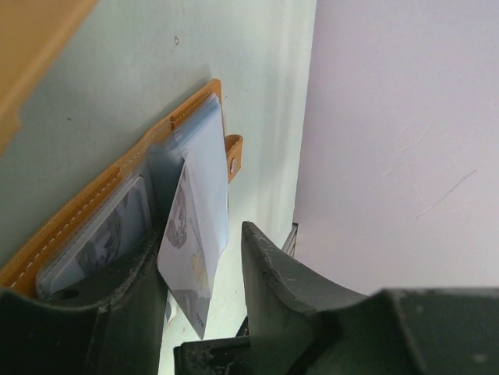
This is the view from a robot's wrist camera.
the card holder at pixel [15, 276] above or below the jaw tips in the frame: Below.
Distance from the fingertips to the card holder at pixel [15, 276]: 8.2 cm.
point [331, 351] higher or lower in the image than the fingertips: Lower.
